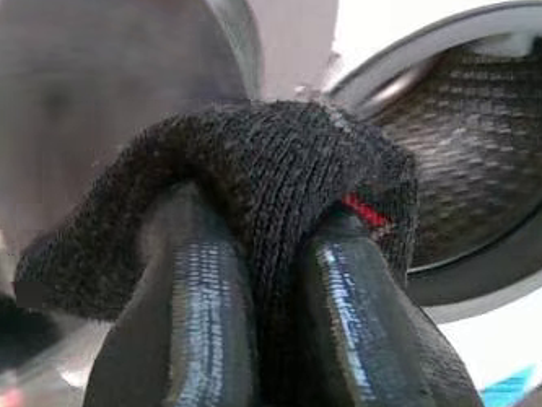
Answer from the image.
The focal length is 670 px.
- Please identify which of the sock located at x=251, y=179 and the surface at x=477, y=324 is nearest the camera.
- the sock located at x=251, y=179
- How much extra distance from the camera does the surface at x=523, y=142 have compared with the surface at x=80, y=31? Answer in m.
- approx. 0.446 meters
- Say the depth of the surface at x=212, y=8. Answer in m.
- approx. 0.295 meters
